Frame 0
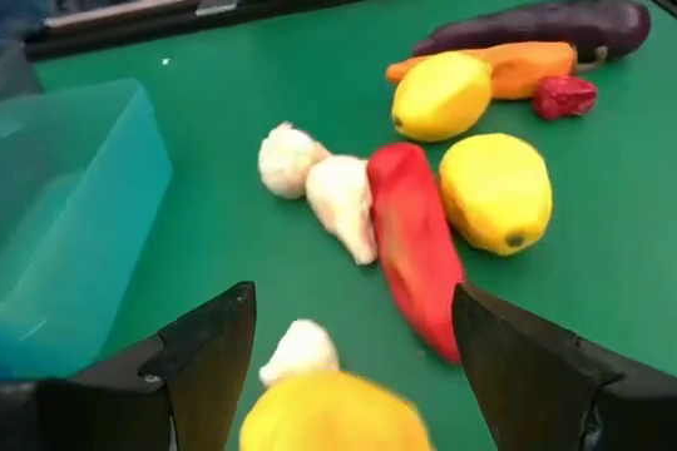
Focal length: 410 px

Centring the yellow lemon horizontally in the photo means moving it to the left.
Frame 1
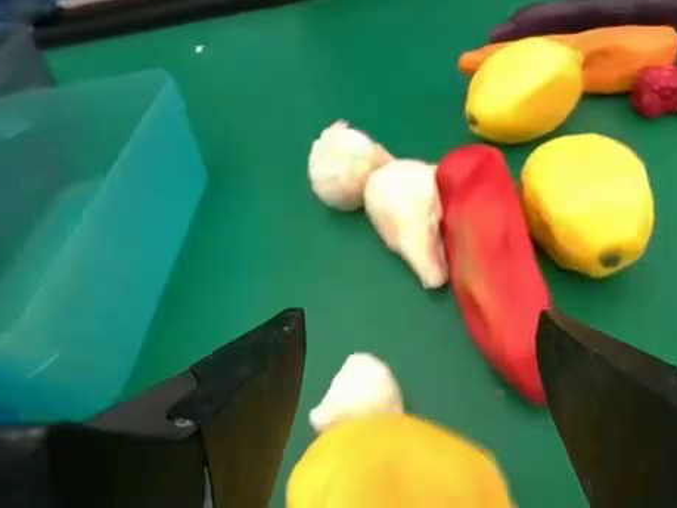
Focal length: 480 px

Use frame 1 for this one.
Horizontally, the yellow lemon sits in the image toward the right.
